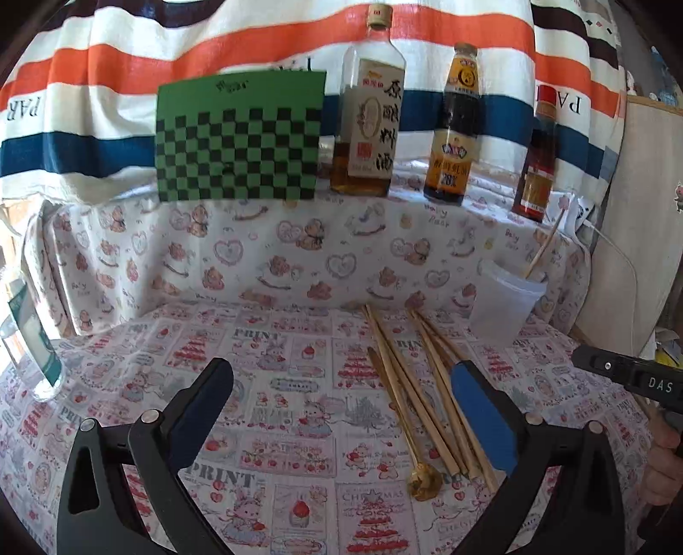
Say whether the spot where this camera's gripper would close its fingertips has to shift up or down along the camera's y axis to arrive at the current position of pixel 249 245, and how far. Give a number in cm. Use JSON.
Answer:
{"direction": "up", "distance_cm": 7.9}

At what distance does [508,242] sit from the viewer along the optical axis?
31.5 centimetres

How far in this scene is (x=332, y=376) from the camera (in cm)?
24.4

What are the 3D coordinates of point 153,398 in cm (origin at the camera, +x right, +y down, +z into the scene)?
(-17.2, 10.4, 18.1)

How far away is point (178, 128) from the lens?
18.8cm

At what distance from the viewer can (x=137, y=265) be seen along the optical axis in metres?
0.270

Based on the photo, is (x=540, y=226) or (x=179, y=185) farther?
(x=540, y=226)

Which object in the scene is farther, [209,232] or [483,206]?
[483,206]

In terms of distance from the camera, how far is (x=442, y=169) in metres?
0.305

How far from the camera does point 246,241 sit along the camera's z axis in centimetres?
27.9

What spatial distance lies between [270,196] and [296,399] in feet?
0.636

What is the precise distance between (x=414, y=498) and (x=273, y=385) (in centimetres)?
15.8

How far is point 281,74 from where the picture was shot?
177 mm

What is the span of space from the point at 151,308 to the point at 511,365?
0.492 metres

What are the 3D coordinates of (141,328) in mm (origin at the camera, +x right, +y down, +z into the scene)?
(-266, 59, 274)

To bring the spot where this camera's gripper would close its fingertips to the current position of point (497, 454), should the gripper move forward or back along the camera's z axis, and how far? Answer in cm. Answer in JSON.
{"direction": "back", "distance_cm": 7.2}

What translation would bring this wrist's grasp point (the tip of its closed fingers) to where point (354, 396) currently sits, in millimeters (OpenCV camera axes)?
(13, 67, 94)

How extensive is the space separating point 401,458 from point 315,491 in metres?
0.071

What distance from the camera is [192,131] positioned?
193 millimetres

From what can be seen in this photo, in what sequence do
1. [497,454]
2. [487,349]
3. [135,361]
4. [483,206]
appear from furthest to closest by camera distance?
[483,206] > [487,349] > [135,361] > [497,454]

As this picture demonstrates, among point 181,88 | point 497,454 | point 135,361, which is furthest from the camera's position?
point 135,361

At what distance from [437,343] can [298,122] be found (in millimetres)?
276

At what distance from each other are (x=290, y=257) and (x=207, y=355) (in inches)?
5.64

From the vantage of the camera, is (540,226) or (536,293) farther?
(540,226)

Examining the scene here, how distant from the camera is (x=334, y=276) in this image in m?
0.314

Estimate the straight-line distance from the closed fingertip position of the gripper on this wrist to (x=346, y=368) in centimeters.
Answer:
13.5

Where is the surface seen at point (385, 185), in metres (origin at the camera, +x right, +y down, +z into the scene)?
(0.054, -0.118, 0.294)
